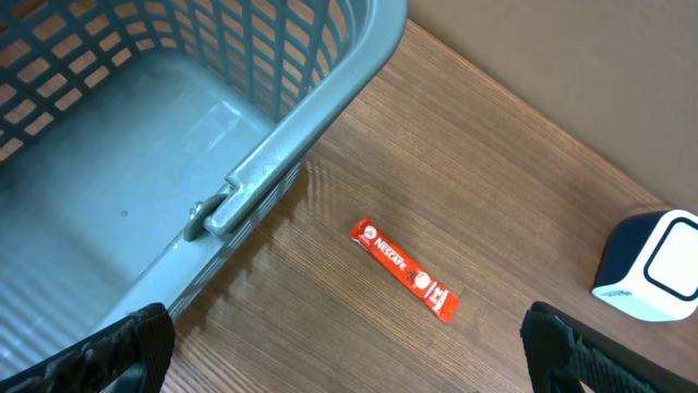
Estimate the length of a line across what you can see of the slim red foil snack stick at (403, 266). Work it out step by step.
True size ≈ 15.6 cm
Endpoints: (356, 224), (453, 312)
Size in pixels = √((453 − 356)² + (312 − 224)²) = 131 px
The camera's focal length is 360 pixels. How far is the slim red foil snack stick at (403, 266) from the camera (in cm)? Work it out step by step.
Depth = focal length × true size / size in pixels = 360 × 15.6 / 131 = 42.9 cm
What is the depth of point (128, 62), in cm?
40.7
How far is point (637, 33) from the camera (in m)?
0.367
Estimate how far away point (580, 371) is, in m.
0.073
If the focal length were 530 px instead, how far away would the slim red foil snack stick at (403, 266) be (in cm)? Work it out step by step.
Depth = focal length × true size / size in pixels = 530 × 15.6 / 131 = 63.1 cm
